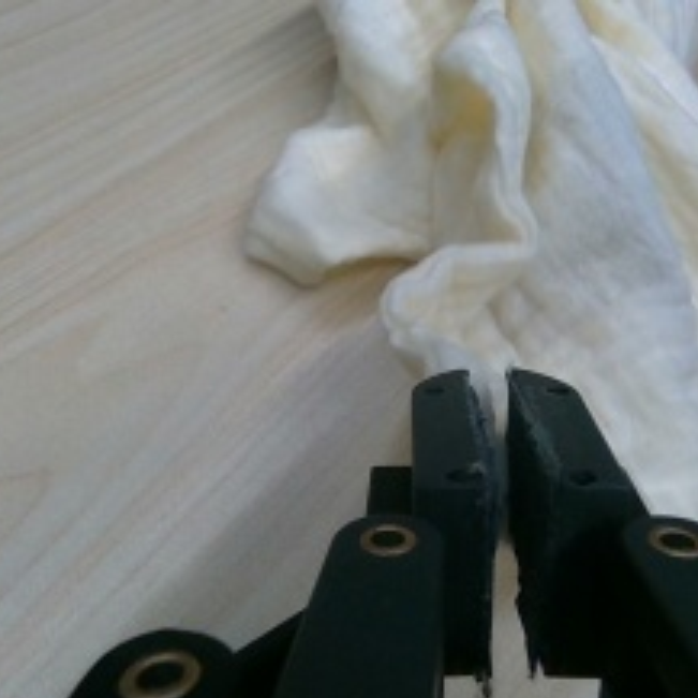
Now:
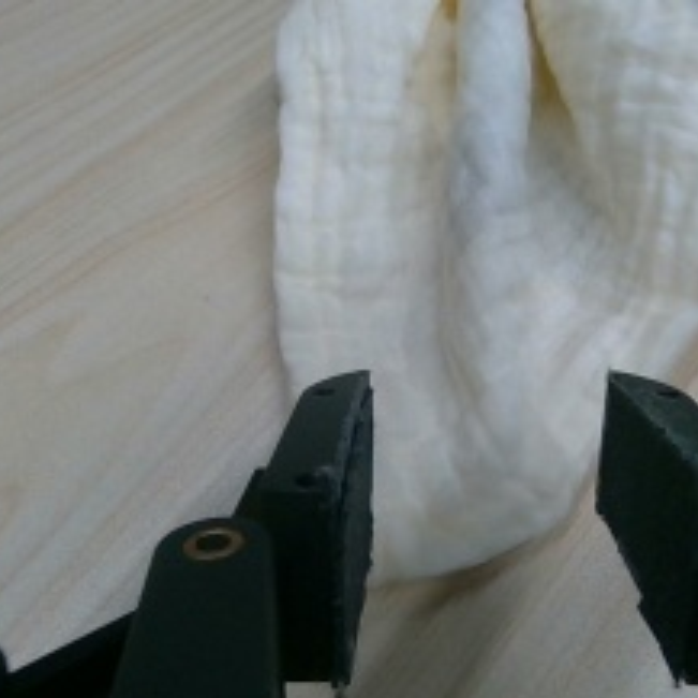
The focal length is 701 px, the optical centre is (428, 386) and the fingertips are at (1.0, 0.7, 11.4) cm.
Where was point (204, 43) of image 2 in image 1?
[222, 74]
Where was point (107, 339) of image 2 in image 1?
[132, 341]
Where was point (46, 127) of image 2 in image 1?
[74, 143]
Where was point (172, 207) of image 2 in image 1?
[191, 224]
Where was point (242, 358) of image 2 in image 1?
[255, 364]
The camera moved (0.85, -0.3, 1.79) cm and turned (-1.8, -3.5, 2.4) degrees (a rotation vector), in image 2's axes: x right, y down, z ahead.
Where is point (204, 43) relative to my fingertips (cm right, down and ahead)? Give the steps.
Match in image 1: (222, 74)
Lens distortion: small
Without the rotation = (222, 74) rotated by (1.8, 3.5, -2.4) degrees = (252, 61)
Disparity in x = 252 − 204 = 48 px
Pixels from centre = 252 − 428 = -176 px
Depth = (focal length × move right − pixels from centre × move ahead) ÷ disparity = (701 × 0.85 − (-176) × 1.79) ÷ 48 = (595.85 − (-315.04)) ÷ 48 = 910.89 ÷ 48 = 19.0 cm
Right of the camera = (x − centre x) × depth ÷ focal length = (204 − 428) × 19.0 ÷ 701 = -6.1 cm
Down from the camera = (y − centre y) × depth ÷ focal length = (43 − 386) × 19.0 ÷ 701 = -9.3 cm
Offset = (right, down, depth) − fingertips = (-6.1, -9.3, 19.0) − (1.0, 0.7, 11.4) = (-7.1, -10.0, 7.6) cm
Between the fingers? no
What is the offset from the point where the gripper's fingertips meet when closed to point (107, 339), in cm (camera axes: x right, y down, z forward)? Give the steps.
Match in image 1: (132, 341)
Lens distortion: small
Without the rotation = (132, 341) rotated by (1.8, 3.5, -2.4) degrees = (179, 331)
Disparity in x = 179 − 107 = 72 px
Pixels from centre = 179 − 428 = -249 px
Depth = (focal length × move right − pixels from centre × move ahead) ÷ disparity = (701 × 0.85 − (-249) × 1.79) ÷ 72 = (595.85 − (-445.71)) ÷ 72 = 1041.56 ÷ 72 = 14.5 cm
Right of the camera = (x − centre x) × depth ÷ focal length = (107 − 428) × 14.5 ÷ 701 = -6.6 cm
Down from the camera = (y − centre y) × depth ÷ focal length = (339 − 386) × 14.5 ÷ 701 = -1.0 cm
Offset = (right, down, depth) − fingertips = (-6.6, -1.0, 14.5) − (1.0, 0.7, 11.4) = (-7.6, -1.7, 3.1) cm
Between the fingers? no
